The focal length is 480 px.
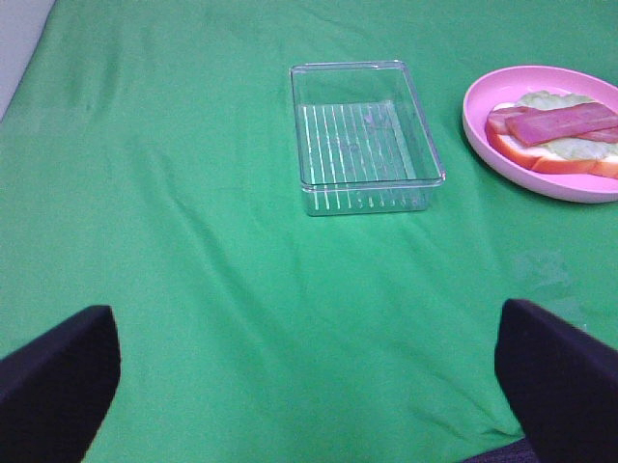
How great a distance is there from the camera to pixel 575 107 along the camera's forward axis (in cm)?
53.4

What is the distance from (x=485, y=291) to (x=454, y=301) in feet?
0.099

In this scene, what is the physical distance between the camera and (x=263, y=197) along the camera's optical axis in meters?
0.478

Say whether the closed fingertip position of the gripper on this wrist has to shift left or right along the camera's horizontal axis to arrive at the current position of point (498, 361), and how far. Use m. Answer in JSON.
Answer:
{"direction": "right", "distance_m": 0.048}

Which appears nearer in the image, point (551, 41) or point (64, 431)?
point (64, 431)

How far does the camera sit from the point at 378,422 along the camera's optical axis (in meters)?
0.344

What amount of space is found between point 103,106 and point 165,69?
9.6 centimetres

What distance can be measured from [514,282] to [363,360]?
0.155 m

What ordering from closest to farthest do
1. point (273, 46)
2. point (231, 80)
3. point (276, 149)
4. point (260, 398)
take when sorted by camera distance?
point (260, 398)
point (276, 149)
point (231, 80)
point (273, 46)

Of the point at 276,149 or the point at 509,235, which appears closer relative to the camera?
the point at 509,235

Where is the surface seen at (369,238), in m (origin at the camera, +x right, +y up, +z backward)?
(0.059, -0.027, -0.447)

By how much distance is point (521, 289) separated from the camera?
0.416 m

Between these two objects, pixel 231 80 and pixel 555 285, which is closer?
pixel 555 285

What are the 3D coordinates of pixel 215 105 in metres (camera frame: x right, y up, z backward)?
(-0.109, 0.125, -0.570)

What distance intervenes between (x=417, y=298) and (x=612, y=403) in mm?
333

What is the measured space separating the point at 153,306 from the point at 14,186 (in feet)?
0.691

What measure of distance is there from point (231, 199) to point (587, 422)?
0.411m

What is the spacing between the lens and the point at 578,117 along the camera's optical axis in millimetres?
522

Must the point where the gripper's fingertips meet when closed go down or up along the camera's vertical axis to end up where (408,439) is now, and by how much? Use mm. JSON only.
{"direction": "down", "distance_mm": 129}

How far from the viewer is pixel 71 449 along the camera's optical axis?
99mm

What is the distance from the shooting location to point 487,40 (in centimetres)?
67.5

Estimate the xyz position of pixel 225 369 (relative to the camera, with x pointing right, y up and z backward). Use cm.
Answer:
(-6.2, -12.2, -36.5)

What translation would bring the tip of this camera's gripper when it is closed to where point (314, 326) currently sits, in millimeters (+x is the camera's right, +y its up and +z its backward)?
(6, -63, -268)

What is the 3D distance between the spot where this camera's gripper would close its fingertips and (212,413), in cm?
26.1

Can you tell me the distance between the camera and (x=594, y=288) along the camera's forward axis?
0.418 m

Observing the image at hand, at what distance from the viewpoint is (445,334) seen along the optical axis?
0.388 m

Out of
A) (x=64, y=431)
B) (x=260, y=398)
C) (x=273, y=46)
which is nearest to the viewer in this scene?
(x=64, y=431)
